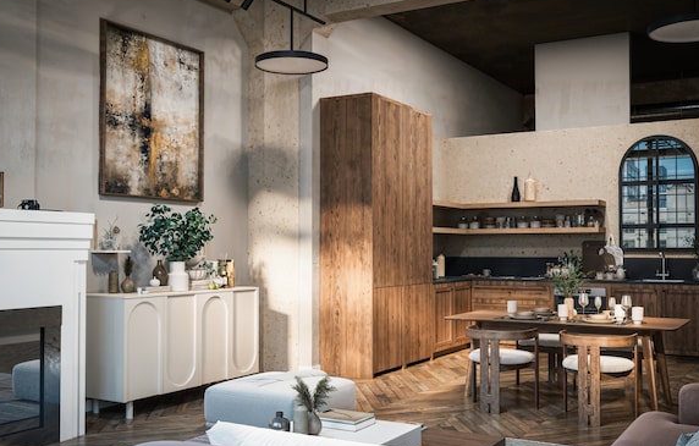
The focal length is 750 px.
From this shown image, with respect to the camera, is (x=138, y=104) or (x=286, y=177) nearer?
(x=138, y=104)

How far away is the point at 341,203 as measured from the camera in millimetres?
8277

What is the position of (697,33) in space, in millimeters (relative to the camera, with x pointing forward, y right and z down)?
(7153, 3331, -1814)

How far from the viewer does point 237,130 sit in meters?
8.54

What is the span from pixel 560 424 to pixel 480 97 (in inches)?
327

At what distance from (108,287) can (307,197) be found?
8.27 ft

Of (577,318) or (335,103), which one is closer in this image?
(577,318)

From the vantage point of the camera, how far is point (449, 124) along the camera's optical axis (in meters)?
11.8

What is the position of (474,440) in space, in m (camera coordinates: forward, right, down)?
(4.56, 0.77, 1.33)

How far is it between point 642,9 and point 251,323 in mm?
6621

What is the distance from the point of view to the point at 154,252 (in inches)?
276

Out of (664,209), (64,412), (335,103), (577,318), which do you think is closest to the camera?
(64,412)

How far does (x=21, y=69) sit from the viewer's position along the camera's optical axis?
602 centimetres

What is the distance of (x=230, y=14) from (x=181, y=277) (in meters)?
3.27

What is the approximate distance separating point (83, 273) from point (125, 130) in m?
1.84

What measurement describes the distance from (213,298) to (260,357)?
1789 millimetres

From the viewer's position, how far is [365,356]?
26.4 feet

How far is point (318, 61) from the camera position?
7.00 meters

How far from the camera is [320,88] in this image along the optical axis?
336 inches

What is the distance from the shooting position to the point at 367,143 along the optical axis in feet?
26.7

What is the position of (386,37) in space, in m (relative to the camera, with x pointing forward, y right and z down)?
(10.06, 0.50, -2.50)

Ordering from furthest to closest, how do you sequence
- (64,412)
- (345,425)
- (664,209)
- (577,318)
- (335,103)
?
(664,209) > (335,103) > (577,318) > (64,412) > (345,425)

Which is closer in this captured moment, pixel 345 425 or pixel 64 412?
pixel 345 425
